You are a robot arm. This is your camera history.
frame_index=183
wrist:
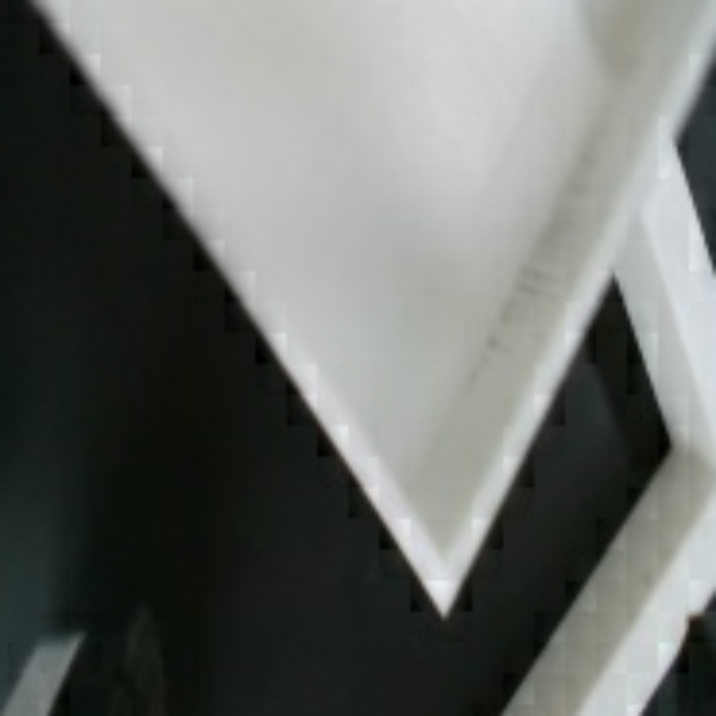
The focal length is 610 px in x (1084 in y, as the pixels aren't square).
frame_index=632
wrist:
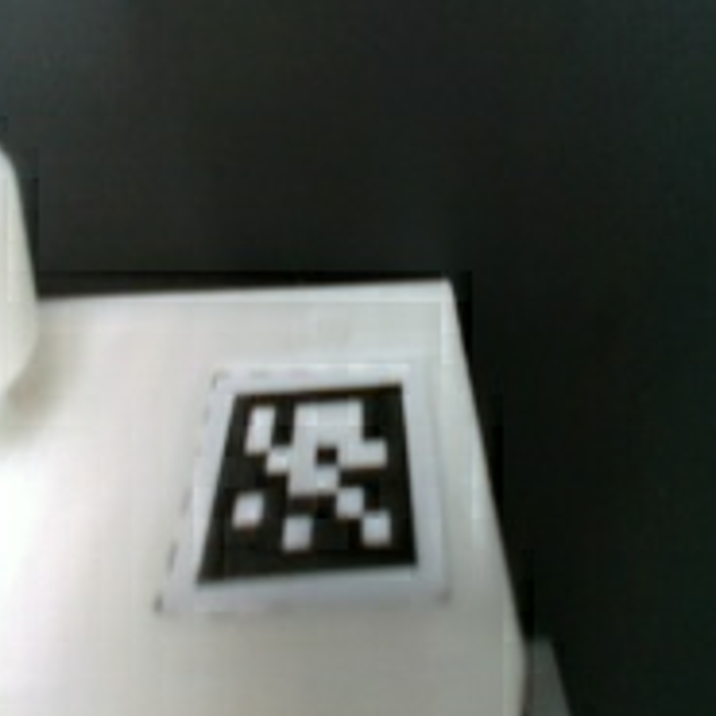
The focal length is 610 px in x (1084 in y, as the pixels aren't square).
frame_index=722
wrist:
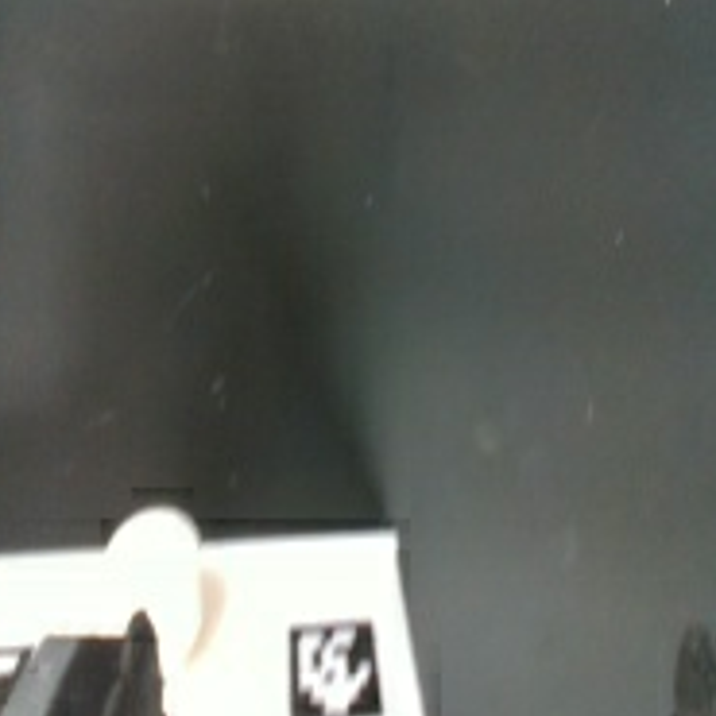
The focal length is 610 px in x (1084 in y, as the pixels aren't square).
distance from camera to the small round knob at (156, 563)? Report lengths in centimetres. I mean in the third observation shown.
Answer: Around 12.8 cm.
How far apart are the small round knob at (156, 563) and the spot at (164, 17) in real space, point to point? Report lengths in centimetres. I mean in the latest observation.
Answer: Around 6.5 cm.
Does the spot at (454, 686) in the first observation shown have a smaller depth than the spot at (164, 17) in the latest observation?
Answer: No.
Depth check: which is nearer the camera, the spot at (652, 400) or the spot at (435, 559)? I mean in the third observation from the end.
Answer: The spot at (435, 559).
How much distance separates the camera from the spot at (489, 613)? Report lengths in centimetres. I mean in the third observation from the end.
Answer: Around 25.8 cm.
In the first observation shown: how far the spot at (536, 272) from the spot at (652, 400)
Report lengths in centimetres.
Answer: Around 16.3 cm.
